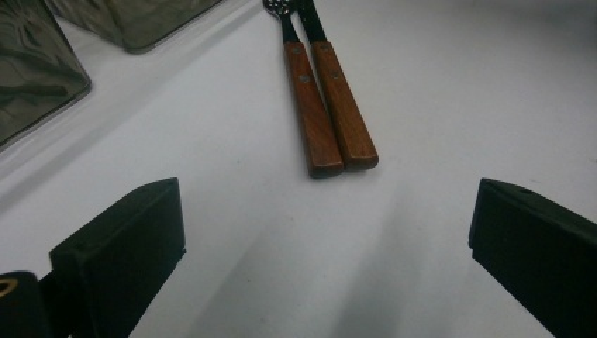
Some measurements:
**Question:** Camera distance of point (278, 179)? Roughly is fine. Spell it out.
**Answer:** Fifteen centimetres.

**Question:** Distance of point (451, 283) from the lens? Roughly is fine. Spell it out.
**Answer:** Twelve centimetres.

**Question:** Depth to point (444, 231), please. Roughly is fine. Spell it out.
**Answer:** Fourteen centimetres.

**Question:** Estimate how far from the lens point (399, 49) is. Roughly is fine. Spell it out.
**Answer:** Twenty-one centimetres.

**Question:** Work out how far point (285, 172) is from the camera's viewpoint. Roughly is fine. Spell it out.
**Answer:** Fifteen centimetres.

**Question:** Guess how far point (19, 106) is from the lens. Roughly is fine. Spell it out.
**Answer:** Fourteen centimetres.

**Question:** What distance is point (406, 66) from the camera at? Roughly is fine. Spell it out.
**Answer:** Twenty centimetres.

